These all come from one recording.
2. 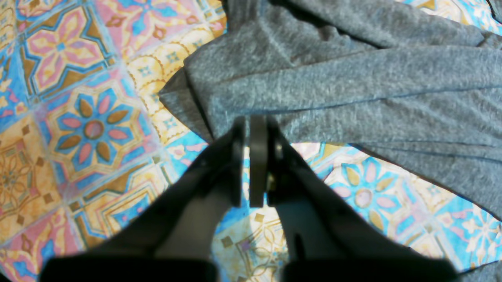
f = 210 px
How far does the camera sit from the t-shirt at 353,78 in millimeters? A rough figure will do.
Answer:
189 mm.
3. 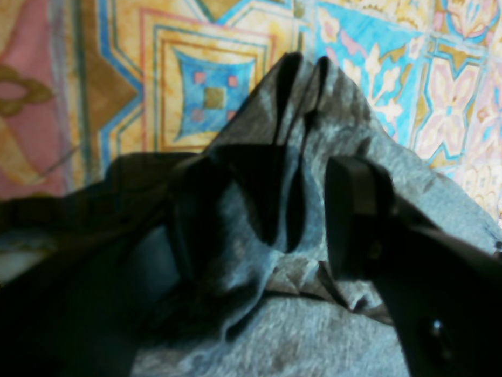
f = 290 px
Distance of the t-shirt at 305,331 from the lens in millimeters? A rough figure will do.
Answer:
133 mm.
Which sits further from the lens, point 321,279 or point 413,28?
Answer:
Point 413,28.
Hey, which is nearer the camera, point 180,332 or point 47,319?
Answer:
Point 47,319.
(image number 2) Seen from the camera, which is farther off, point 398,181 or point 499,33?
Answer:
Point 499,33.
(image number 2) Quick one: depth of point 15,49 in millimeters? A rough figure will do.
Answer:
198 mm.
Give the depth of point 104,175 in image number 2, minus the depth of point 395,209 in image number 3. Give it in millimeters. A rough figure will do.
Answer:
104 mm.
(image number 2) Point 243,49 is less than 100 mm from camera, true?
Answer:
No.
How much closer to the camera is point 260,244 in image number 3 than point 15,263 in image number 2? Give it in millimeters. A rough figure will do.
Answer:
50 mm.
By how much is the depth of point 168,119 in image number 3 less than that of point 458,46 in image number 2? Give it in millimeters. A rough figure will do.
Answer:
92 mm.
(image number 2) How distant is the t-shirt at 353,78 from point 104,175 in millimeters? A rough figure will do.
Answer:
232 mm.
